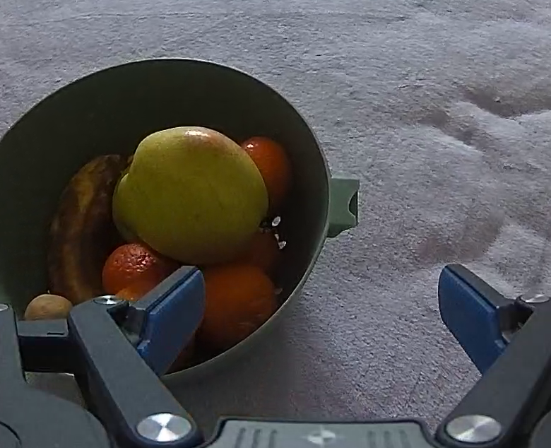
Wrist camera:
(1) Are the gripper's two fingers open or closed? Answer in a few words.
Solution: Open, spread apart
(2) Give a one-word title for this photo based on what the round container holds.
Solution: Fruit
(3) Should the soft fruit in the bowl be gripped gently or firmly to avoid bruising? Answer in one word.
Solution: Gently
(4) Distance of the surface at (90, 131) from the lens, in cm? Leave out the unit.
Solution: 31.8
